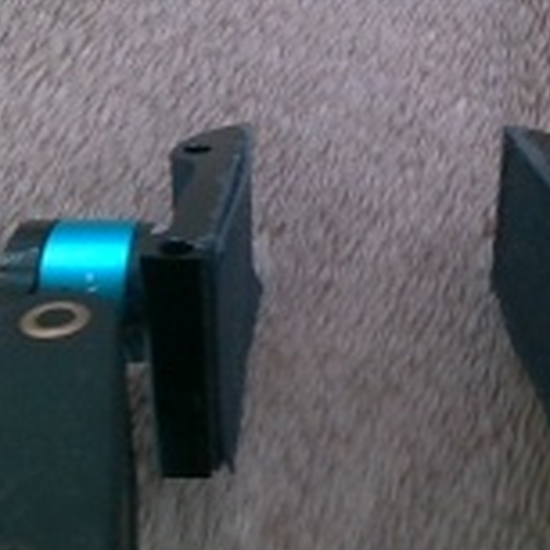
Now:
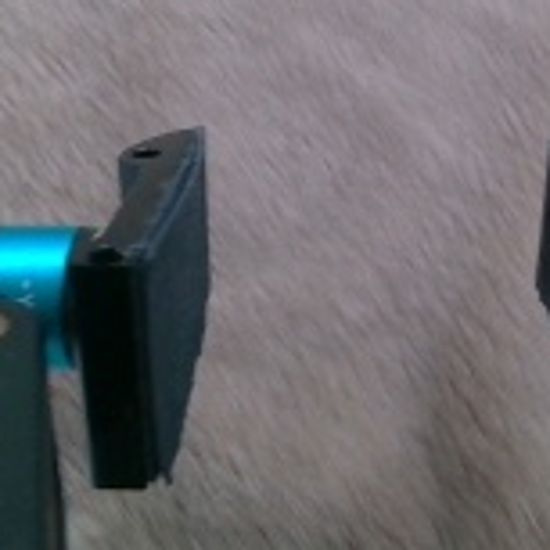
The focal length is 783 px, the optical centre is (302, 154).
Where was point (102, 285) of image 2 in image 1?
on the gripper
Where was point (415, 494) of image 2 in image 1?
out of view
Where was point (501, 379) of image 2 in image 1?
out of view
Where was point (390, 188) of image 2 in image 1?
hidden
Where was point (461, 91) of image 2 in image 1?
out of view
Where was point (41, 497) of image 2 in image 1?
on the gripper
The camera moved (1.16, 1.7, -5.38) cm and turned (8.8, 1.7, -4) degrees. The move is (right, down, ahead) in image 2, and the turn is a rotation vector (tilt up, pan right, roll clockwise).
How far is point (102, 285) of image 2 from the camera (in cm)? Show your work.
In image 1: it moves with the camera, so can't triangulate
Depth ≈ 7.2 cm
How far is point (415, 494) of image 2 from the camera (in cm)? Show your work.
In image 1: out of view, so can't triangulate
Depth ≈ 13.8 cm
